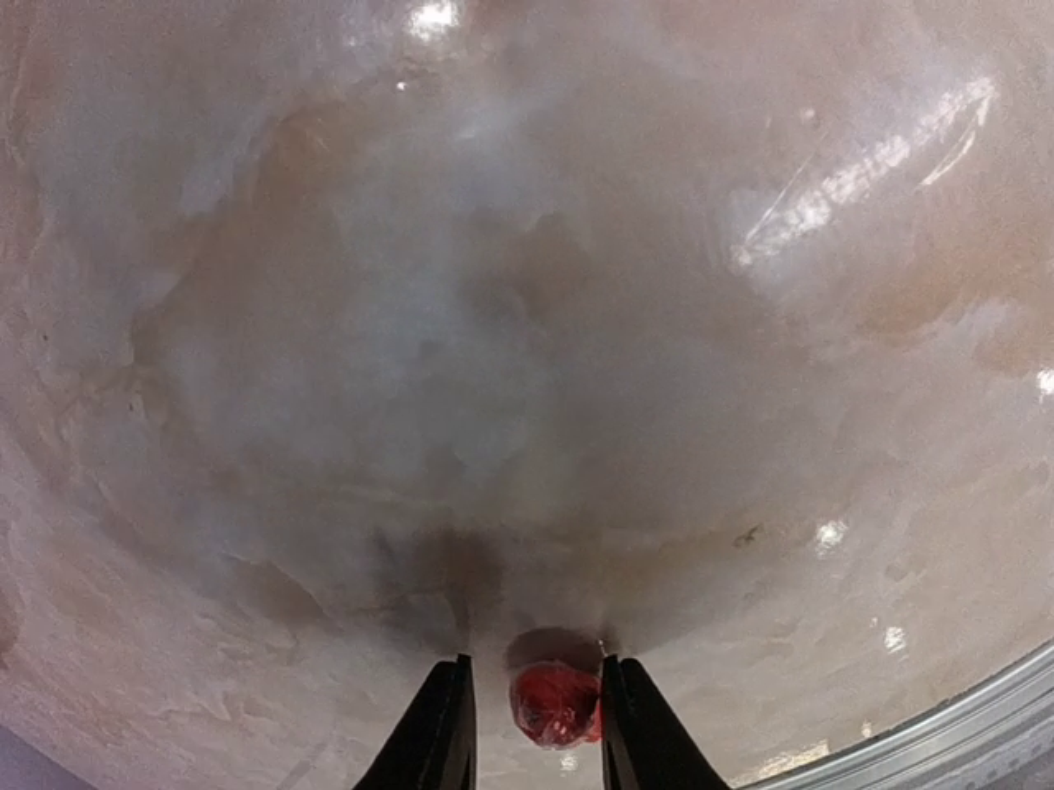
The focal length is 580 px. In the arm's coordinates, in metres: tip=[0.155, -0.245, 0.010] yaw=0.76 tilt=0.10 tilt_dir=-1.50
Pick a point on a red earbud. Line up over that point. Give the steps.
Red earbud: at (555, 703)
Going straight down, the gripper lands at: (535, 683)
Error right in the picture ≈ 0.003 m
Error up in the picture ≈ 0.005 m (measured in the arm's xy plane; from this camera angle, the point appears below the landing spot)
Picture right, in the arm's axes = (cos(yaw), sin(yaw)) = (cos(0.76), sin(0.76)) = (0.725, 0.689)
Picture up, in the arm's axes = (-sin(yaw), cos(yaw)) = (-0.689, 0.725)
Move = error right × picture right + error up × picture up = 0.003 × (0.725, 0.689) + 0.005 × (-0.689, 0.725) = (-0.001, 0.006) m
Target = tip + move = (0.155, -0.245) + (-0.001, 0.006) = (0.154, -0.239) m
Distance to move = √((-0.001)² + 0.006²) = 0.006 m
Lined up before the move (within 0.02 m)? 0.006 < 0.02, so yes
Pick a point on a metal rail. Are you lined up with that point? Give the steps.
Metal rail: at (988, 708)
Going straight down, the gripper lands at: (535, 683)
Error right in the picture ≈ 0.138 m
Error up in the picture ≈ -0.054 m
Picture right, in the arm's axes = (cos(yaw), sin(yaw)) = (cos(0.76), sin(0.76)) = (0.725, 0.689)
Picture up, in the arm's axes = (-sin(yaw), cos(yaw)) = (-0.689, 0.725)
Move = error right × picture right + error up × picture up = 0.138 × (0.725, 0.689) + (-0.054) × (-0.689, 0.725) = (0.137, 0.056) m
Target = tip + move = (0.155, -0.245) + (0.137, 0.056) = (0.292, -0.189) m
Distance to move = √(0.137² + 0.056²) = 0.148 m
Lined up (within 0.02 m)? 0.148 ≥ 0.02, so no
